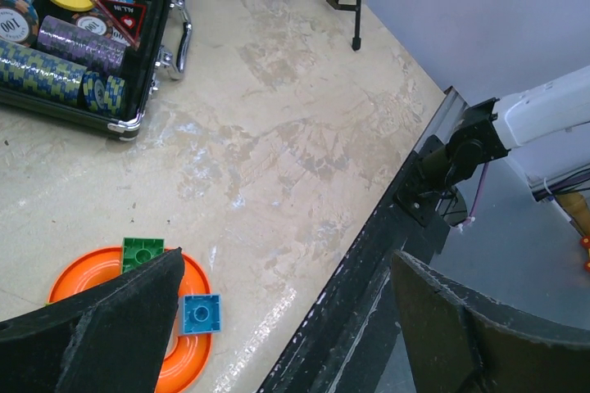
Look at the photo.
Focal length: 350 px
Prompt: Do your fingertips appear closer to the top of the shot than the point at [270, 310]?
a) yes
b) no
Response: a) yes

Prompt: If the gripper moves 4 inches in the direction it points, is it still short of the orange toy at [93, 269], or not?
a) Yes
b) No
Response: b) No

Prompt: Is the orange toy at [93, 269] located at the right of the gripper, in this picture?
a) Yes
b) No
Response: b) No

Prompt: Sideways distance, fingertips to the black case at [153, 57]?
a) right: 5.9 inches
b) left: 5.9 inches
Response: b) left: 5.9 inches

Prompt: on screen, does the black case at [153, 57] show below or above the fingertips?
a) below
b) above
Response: b) above

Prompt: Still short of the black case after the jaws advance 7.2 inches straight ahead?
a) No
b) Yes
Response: b) Yes

